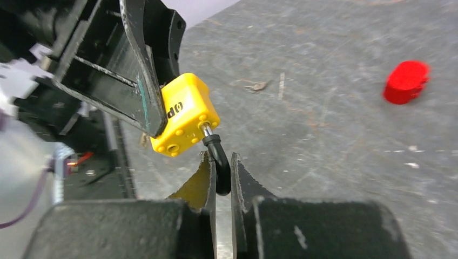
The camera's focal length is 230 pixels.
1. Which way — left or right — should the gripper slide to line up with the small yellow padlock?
left
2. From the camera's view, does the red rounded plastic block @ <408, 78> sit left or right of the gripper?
right
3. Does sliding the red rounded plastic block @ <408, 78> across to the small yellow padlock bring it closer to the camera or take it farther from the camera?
closer
